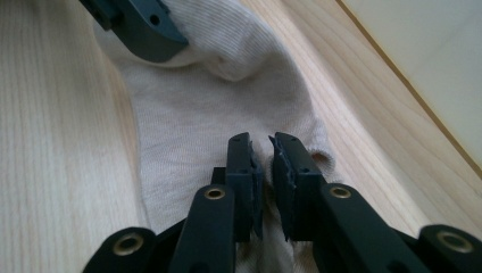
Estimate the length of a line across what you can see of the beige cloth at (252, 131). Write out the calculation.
True span ≈ 7.6 cm
Edge pixels: (140, 163), (314, 114)
Span in the image = √((314 - 140)² + (163 - 114)²) = 181 px
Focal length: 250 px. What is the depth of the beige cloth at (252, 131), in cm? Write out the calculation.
Depth = focal length · true span / span in the image = 250 · 7.6 / 181 = 10.5 cm
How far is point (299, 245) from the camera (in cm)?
8.4
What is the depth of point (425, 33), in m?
0.126
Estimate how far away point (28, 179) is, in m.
0.106
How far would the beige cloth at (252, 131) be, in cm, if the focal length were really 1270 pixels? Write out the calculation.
Depth = focal length · true span / span in the image = 1270 · 7.6 / 181 = 53.3 cm
